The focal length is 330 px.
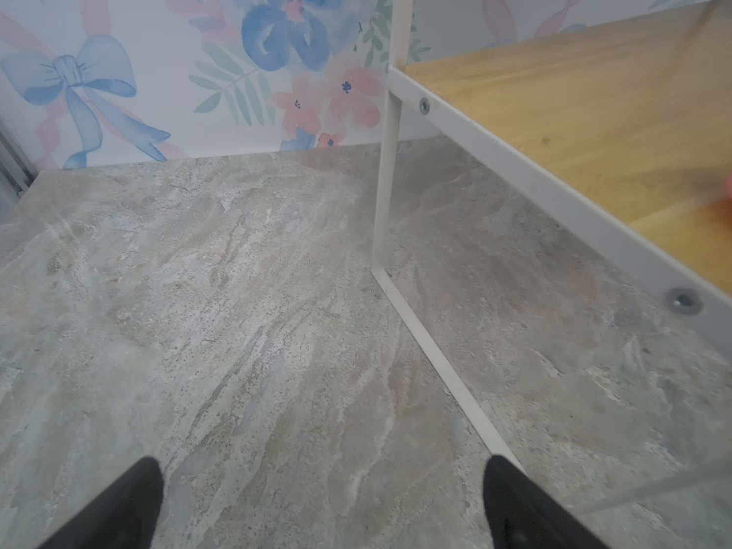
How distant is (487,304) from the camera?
30.5 centimetres

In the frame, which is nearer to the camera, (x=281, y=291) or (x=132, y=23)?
(x=281, y=291)

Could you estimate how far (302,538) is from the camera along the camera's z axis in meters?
0.185

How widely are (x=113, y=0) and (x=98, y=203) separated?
0.659 ft

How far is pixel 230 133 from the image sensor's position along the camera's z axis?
17.43 inches

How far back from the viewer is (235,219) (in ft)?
1.157

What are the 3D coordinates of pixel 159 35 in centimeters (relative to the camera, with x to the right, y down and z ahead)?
(-23.5, -25.3, 35.3)

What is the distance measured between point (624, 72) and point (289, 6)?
33.3 centimetres

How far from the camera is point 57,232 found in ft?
1.054

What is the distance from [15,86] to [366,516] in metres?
0.560

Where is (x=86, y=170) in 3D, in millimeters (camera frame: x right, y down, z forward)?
(-367, -128, 392)

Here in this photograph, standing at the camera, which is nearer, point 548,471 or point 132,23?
point 548,471

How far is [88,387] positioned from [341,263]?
0.228 meters

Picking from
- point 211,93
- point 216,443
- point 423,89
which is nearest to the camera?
point 423,89

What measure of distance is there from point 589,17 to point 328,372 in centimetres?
52.3

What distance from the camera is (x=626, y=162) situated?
14.1 cm

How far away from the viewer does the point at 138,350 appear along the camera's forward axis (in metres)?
0.247

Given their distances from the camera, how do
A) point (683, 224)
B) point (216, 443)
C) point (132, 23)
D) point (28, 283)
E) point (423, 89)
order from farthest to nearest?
1. point (132, 23)
2. point (28, 283)
3. point (216, 443)
4. point (423, 89)
5. point (683, 224)

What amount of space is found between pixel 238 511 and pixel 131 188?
1.200ft

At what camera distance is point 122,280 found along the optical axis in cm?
28.9

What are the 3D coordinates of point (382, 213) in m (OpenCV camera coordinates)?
(0.011, -0.045, 0.271)

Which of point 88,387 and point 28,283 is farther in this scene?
point 28,283

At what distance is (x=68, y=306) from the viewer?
0.266m
